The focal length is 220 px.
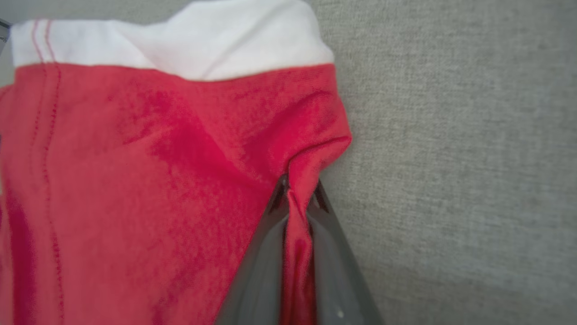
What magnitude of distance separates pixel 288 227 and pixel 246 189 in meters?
0.041

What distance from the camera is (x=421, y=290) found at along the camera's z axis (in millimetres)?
81

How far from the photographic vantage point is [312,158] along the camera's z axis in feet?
0.300

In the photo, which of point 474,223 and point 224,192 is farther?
point 224,192

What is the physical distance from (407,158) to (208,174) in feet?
0.302

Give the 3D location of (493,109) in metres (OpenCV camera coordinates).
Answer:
(0.079, -0.020, 0.083)

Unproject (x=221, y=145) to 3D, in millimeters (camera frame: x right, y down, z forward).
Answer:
(-33, -9, 112)

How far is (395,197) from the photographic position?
0.291ft

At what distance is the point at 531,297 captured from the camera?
0.070 metres

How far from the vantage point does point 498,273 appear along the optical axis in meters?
0.074

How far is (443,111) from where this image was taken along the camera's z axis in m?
0.089

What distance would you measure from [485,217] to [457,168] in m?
0.019

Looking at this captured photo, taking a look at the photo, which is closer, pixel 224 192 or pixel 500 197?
pixel 500 197

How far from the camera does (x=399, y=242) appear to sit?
86 mm

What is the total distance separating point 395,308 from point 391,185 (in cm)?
4.6

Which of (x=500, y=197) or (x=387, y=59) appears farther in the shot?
(x=387, y=59)

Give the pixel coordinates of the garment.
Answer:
(134,180)

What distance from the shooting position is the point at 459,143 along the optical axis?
8.5 centimetres
